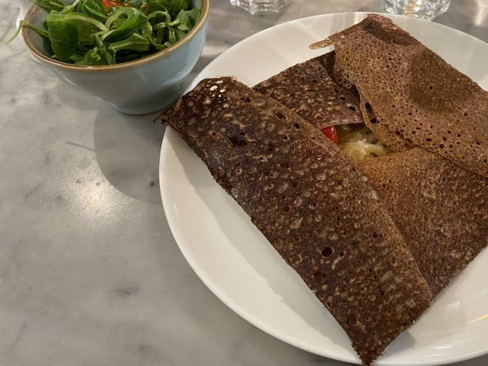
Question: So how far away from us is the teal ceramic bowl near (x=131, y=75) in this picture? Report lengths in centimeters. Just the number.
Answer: 35.2

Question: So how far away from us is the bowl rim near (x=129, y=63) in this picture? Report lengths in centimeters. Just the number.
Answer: 34.3

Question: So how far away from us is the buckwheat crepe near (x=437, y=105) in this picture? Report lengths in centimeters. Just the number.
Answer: 38.6

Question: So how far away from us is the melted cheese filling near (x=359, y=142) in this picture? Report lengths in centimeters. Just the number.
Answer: 38.9

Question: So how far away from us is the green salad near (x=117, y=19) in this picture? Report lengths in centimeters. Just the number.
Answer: 37.0

